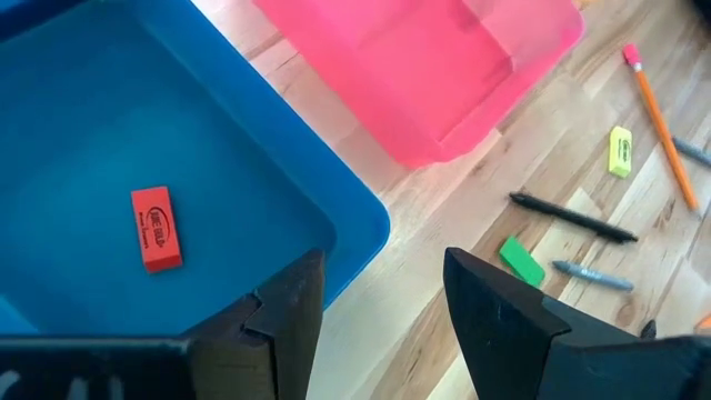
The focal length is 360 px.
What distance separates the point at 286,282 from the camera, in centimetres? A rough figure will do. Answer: about 8 centimetres
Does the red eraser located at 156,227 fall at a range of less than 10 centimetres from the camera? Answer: no
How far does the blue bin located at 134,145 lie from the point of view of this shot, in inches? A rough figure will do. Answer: about 9 inches
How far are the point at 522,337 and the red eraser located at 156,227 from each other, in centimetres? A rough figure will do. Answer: about 22 centimetres
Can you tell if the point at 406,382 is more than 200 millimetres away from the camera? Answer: yes
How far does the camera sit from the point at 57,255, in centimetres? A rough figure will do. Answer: about 21 centimetres
